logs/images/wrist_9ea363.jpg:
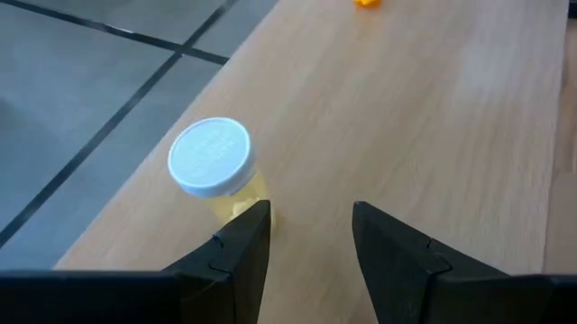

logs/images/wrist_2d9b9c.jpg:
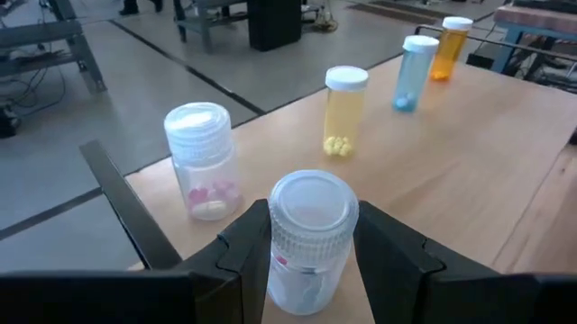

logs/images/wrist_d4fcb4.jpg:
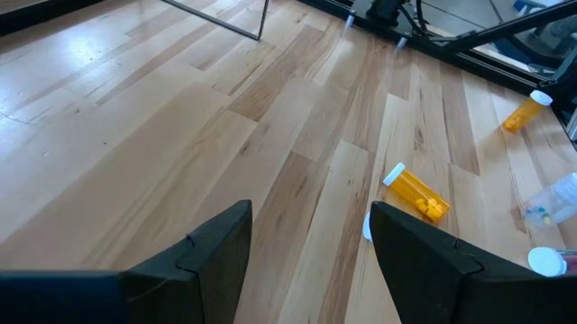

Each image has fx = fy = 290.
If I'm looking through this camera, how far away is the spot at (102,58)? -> 31.4cm
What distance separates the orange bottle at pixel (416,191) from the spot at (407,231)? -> 22.2cm
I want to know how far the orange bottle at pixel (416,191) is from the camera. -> 28.2cm
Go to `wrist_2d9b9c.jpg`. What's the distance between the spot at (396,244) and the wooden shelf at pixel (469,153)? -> 19.2cm
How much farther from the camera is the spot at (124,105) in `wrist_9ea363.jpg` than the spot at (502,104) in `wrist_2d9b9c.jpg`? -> 130.4cm
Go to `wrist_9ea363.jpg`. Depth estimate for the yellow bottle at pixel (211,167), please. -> 8.5cm
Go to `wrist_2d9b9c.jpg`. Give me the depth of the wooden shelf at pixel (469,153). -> 22.4cm
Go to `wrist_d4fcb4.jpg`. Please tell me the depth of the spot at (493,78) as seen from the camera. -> 54.6cm
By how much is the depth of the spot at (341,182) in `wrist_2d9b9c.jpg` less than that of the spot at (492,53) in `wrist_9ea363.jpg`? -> 6.4cm
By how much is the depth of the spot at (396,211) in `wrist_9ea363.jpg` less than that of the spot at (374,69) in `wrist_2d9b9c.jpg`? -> 21.0cm
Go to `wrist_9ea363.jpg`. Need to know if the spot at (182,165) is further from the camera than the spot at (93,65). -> nope
